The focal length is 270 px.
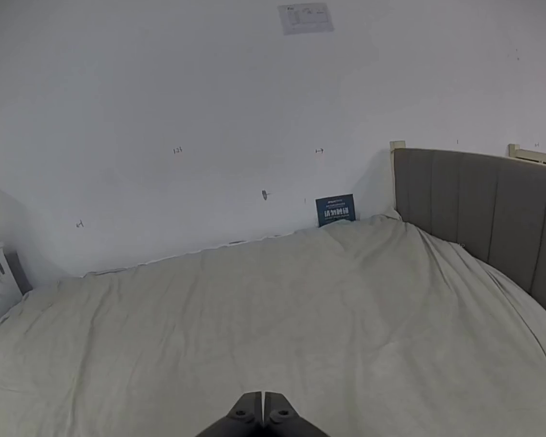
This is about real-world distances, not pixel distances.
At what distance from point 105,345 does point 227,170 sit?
853mm

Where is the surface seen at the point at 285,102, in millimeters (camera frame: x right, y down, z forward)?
(55, -507, 1131)

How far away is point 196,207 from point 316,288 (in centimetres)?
75.9

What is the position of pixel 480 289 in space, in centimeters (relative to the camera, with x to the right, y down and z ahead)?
(46.2, 13.1, 47.7)

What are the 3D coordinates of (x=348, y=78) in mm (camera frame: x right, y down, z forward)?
(328, -636, 1110)

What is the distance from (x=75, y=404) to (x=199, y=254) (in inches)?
31.02

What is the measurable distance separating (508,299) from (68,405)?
0.943 m

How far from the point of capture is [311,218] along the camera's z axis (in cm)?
124.9

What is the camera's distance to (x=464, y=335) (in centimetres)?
38.6

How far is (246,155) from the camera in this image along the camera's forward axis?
1.177 m

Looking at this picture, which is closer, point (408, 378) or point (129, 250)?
point (408, 378)

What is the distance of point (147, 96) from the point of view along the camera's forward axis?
3.576 feet

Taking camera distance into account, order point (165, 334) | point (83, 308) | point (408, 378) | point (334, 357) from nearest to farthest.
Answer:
point (408, 378) < point (334, 357) < point (165, 334) < point (83, 308)

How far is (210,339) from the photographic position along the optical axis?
0.531 metres

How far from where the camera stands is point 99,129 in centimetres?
110.5

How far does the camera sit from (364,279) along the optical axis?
2.134 ft

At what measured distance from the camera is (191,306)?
0.682 m

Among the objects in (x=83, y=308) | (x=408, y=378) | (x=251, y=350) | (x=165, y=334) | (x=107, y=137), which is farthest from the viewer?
(x=107, y=137)

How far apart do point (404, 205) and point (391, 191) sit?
21.4cm

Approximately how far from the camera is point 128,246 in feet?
4.071

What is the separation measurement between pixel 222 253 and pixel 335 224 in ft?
1.643

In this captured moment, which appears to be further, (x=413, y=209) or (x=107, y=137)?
(x=107, y=137)
